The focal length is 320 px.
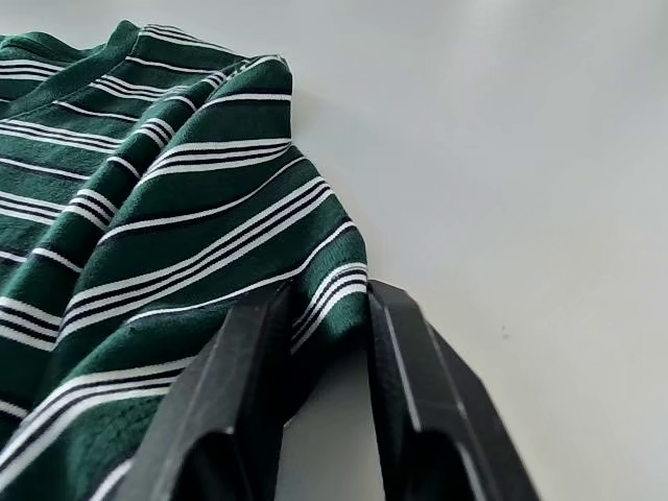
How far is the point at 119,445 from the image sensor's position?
6.2 cm

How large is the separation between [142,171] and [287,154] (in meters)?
0.054

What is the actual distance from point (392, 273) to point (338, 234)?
0.022 meters

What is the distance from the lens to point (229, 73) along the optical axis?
150 millimetres

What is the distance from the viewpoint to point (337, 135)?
13.7 cm

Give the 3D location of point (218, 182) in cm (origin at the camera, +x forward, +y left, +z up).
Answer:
(11.4, 4.1, 3.2)

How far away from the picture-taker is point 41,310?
0.287 feet

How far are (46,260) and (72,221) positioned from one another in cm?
1.5

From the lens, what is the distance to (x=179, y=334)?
83 mm

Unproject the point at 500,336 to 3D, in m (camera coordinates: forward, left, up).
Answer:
(0.092, -0.049, -0.019)

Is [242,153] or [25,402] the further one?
[242,153]

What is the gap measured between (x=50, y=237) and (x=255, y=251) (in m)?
0.062

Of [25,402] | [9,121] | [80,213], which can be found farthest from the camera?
[9,121]

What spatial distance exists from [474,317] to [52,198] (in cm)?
15.2

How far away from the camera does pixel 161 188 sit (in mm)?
104

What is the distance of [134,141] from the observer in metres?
0.121

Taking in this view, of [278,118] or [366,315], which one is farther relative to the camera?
[278,118]

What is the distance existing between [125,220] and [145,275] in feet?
0.061

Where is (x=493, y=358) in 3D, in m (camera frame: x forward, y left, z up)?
(0.088, -0.045, -0.025)

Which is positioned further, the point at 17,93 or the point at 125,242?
the point at 17,93

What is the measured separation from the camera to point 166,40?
162mm

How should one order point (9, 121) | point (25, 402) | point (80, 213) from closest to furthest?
point (25, 402), point (80, 213), point (9, 121)

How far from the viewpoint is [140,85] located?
0.152m
